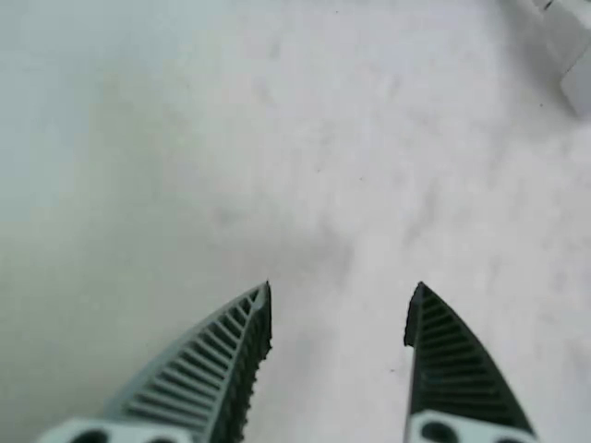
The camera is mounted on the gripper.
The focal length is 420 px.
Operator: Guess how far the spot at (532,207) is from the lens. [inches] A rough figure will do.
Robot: 6
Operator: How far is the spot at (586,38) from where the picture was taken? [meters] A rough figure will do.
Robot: 0.13
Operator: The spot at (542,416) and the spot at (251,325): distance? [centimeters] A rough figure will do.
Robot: 10
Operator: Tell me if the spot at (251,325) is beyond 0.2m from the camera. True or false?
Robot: False.
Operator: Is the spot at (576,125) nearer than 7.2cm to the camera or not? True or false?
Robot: False.
